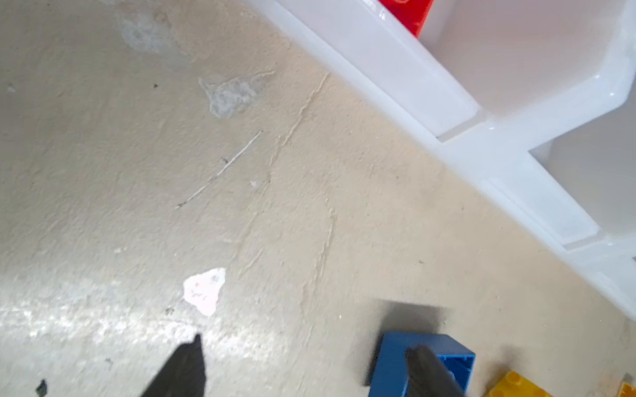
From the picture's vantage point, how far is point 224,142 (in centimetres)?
16.4

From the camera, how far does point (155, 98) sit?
14.7 cm

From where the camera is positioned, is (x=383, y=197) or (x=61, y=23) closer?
(x=61, y=23)

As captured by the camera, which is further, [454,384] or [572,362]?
[572,362]

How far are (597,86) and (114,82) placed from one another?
0.164m

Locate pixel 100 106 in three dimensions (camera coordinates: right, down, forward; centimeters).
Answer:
(-7.1, -2.8, 13.8)

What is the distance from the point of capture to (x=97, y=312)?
0.509 feet

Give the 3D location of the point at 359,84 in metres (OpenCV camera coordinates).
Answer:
(0.014, -0.038, 0.152)

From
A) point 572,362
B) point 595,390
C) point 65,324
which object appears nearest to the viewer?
point 65,324

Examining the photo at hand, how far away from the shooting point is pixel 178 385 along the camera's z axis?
3.34 inches

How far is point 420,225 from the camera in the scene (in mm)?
234

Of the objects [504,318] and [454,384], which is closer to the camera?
[454,384]

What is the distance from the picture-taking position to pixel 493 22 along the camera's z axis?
187mm

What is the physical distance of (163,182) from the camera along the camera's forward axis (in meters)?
0.156

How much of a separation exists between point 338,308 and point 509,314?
140 millimetres

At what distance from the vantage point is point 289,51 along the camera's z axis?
0.169 metres

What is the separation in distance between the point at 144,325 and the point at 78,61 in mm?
90

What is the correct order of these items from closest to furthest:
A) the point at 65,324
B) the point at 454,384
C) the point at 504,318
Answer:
1. the point at 454,384
2. the point at 65,324
3. the point at 504,318

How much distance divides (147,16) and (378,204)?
12.9 cm

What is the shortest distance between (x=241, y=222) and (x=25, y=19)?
0.097m

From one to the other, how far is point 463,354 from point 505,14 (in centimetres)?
15.6

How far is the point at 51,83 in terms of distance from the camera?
0.423 feet

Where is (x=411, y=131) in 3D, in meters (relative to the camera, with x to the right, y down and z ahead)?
(0.037, -0.026, 0.173)
